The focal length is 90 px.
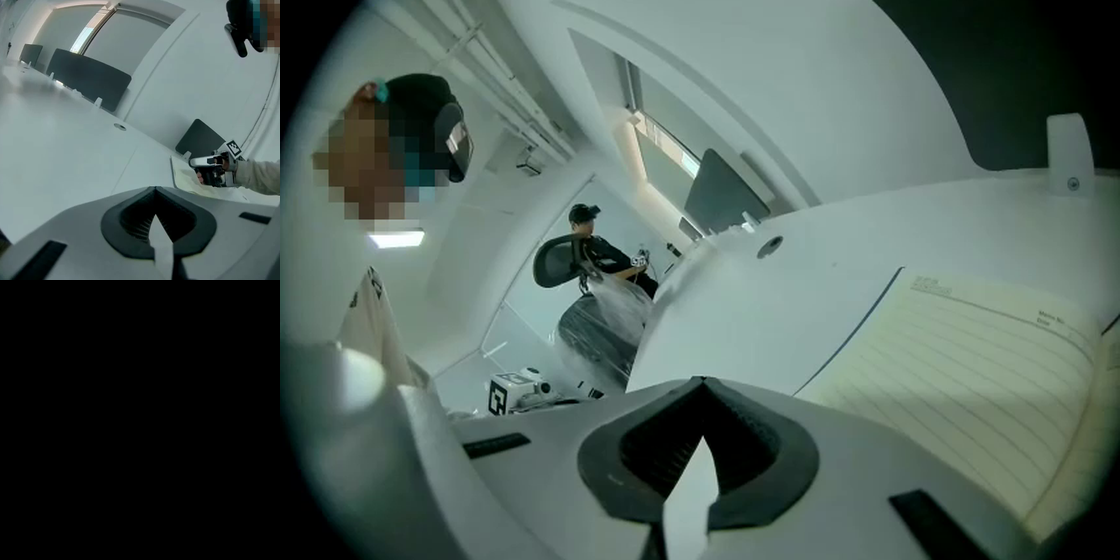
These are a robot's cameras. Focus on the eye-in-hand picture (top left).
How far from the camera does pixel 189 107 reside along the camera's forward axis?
1.890 ft

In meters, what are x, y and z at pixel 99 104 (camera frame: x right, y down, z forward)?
(-0.255, -0.215, 0.557)

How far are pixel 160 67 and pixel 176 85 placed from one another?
0.161 metres

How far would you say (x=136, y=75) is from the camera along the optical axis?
54.2cm

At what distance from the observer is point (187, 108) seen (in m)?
0.581

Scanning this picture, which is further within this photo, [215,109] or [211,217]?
[215,109]

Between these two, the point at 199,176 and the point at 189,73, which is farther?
the point at 189,73

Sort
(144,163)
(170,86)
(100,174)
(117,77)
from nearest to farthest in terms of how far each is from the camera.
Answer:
1. (100,174)
2. (144,163)
3. (117,77)
4. (170,86)

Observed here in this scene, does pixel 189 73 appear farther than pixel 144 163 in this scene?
Yes

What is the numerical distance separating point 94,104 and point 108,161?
458 millimetres

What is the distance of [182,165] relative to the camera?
1.497ft

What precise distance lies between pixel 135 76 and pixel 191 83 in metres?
0.373

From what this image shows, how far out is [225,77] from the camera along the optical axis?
1.491 feet

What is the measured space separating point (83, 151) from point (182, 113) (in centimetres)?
60.6

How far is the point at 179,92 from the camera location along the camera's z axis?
0.557 meters

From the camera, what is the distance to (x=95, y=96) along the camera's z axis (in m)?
0.550

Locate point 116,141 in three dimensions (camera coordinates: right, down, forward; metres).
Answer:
(-0.088, 0.007, 0.359)

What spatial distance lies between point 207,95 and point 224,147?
19.24 inches

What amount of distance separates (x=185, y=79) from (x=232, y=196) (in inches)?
34.39

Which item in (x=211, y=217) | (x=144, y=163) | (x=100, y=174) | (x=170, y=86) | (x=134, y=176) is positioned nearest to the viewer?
(x=211, y=217)

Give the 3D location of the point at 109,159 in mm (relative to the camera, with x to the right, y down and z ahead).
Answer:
(-86, 55, 265)

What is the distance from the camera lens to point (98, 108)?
0.562 metres

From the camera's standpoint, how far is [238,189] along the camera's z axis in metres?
0.567
